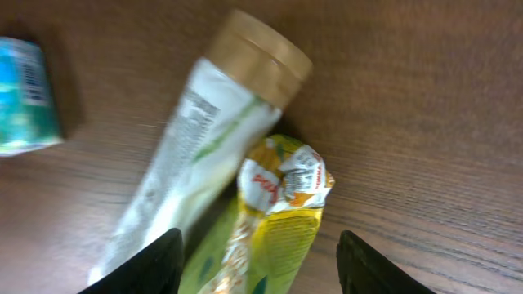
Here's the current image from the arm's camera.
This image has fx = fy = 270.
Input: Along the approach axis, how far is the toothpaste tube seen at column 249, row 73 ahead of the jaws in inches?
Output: 1.7in.
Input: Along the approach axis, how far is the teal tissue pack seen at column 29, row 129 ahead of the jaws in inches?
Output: 3.7in.
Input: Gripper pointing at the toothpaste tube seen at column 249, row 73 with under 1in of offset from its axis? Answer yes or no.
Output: No.
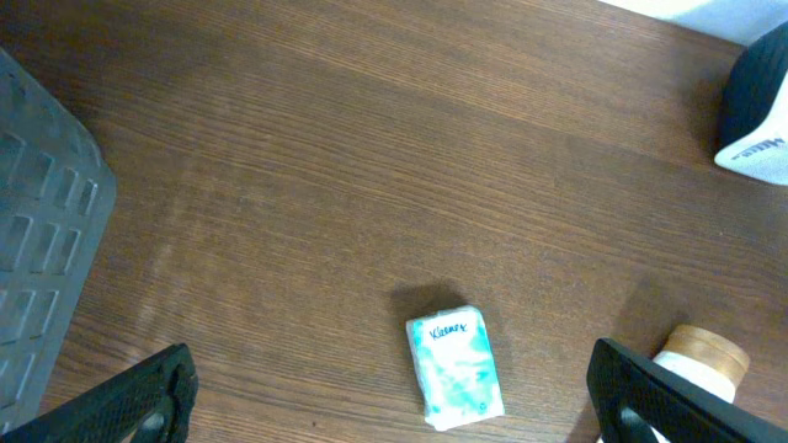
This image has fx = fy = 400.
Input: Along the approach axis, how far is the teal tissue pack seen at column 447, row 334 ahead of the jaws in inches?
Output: 5.8in.
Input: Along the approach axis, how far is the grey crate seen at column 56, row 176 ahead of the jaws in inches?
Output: 5.1in.
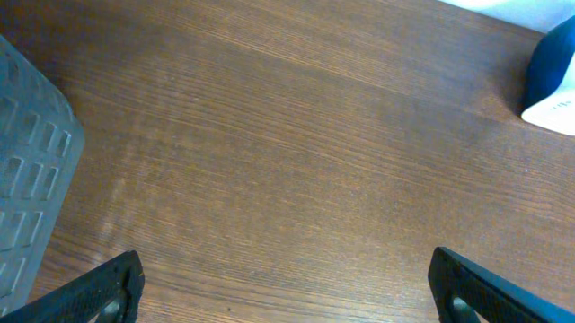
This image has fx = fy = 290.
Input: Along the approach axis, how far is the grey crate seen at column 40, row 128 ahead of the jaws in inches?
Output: 5.1in.
